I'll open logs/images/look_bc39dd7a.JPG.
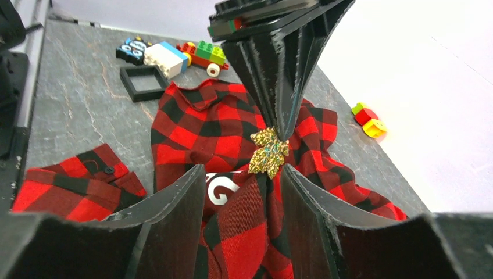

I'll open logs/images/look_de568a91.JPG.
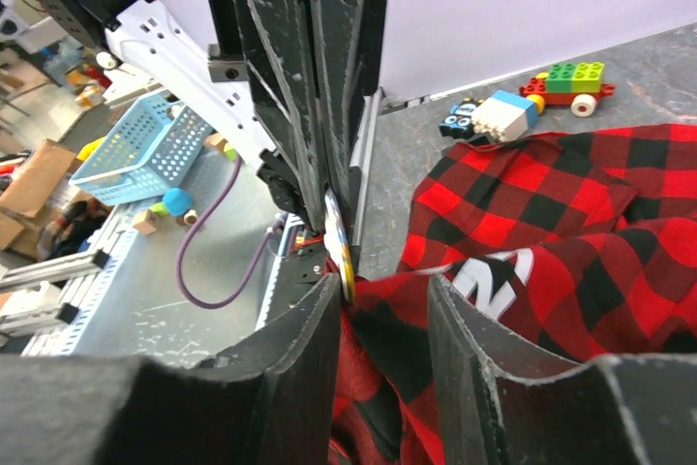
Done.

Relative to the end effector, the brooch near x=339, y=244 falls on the left.
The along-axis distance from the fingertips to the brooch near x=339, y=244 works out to 0.3 inches.
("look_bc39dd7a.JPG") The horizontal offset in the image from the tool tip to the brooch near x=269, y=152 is 0.8 inches right.
